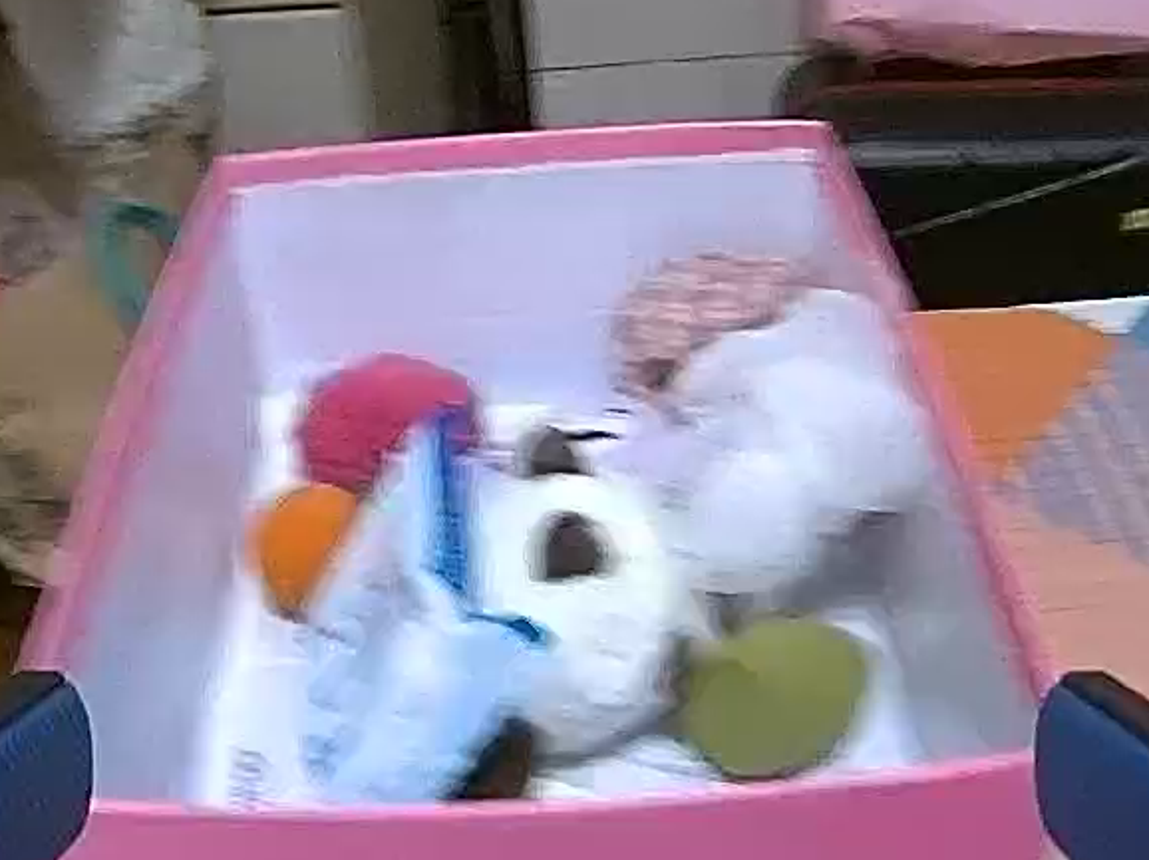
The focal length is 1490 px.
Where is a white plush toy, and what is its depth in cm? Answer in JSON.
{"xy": [589, 586], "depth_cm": 37.1}
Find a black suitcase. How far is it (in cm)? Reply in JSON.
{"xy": [1026, 169], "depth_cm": 103.0}
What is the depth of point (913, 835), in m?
0.26
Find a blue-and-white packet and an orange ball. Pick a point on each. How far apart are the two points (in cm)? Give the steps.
Blue-and-white packet: pixel (422, 626), depth ≈ 32.9 cm
Orange ball: pixel (303, 547), depth ≈ 44.2 cm
Difference across the image ≈ 4.6 cm
Depth difference = 44.2 - 32.9 = 11.3 cm
Distance = √(difference across the image² + depth difference²) = √(4.6² + 11.3²) = 12.2 cm
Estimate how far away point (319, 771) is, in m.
0.37
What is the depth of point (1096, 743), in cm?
11.8
